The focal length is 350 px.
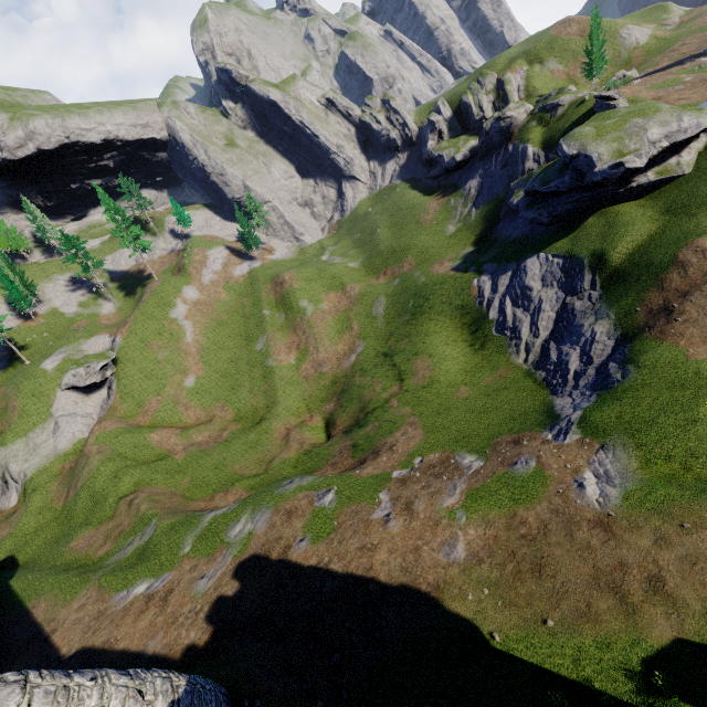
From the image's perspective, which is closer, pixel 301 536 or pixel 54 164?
pixel 301 536

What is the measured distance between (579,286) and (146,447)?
49.1 metres

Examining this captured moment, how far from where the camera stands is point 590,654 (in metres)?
13.1

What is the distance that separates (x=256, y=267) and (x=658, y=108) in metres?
56.8

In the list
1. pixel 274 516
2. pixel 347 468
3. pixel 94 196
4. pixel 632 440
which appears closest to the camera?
pixel 632 440

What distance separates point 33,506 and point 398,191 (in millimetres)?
72162

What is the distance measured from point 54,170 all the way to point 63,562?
233 ft

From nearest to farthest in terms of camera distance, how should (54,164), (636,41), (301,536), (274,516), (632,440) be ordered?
1. (632,440)
2. (301,536)
3. (274,516)
4. (636,41)
5. (54,164)

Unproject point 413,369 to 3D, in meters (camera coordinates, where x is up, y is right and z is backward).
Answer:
(-1.79, 6.73, -39.53)

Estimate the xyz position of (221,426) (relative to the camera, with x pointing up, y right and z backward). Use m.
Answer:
(-9.51, -17.10, -45.78)

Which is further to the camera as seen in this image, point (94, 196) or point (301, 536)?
point (94, 196)

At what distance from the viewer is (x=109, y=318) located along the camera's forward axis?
62500 mm

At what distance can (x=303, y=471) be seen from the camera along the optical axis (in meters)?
35.1

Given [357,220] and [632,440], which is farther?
[357,220]

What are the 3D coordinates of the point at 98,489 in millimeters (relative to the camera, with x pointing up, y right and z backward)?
(-14038, -26201, -36375)

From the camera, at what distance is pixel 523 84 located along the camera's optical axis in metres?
57.7

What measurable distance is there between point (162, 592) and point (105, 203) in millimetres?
58595

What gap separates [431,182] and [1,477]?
77581mm

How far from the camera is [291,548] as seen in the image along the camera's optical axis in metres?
22.5

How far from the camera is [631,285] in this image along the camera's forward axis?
28.5 meters

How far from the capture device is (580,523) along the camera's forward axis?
17.1m

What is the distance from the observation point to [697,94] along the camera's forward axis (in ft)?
120

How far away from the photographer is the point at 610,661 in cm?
1273
